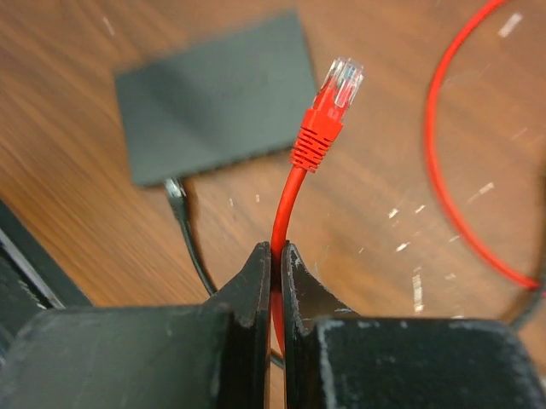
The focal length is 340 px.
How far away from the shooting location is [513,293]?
0.235 metres

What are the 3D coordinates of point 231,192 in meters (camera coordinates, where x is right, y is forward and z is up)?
(-0.040, 0.278, 0.015)

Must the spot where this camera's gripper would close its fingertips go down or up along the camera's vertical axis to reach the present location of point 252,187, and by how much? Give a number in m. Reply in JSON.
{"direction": "up", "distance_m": 0.037}

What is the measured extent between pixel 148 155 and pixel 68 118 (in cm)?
11.3

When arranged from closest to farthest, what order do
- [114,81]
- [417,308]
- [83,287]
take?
[417,308]
[114,81]
[83,287]

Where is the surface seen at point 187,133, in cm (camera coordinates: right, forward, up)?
(-7.2, 26.1, 6.0)

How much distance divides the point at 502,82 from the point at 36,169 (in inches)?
16.00

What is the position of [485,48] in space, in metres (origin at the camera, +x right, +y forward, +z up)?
(0.151, 0.245, 0.119)

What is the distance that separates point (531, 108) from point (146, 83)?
291mm

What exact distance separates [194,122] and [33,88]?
191 millimetres

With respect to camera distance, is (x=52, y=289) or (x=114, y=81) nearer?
(x=114, y=81)

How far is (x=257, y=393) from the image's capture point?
66 mm

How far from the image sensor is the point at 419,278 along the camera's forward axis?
24.7cm

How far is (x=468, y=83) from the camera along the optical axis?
0.246 m

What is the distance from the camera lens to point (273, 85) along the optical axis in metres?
0.249

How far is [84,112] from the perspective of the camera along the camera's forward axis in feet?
1.016

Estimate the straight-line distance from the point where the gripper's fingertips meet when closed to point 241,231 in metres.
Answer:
0.129

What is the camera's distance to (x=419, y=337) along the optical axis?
33mm

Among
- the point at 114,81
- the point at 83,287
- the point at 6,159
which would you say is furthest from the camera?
the point at 6,159

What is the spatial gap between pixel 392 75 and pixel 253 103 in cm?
10.9

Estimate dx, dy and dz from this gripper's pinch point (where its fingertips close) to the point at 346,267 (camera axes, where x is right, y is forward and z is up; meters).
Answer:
(0.053, 0.109, -0.026)

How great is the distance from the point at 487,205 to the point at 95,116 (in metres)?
0.338

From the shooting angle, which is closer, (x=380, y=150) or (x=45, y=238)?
(x=380, y=150)

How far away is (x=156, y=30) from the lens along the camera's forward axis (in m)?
0.298

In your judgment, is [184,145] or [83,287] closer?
[184,145]

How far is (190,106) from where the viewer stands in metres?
0.261

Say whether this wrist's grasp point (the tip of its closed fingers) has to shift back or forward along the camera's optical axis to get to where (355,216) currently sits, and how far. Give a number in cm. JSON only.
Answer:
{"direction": "forward", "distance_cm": 10.9}
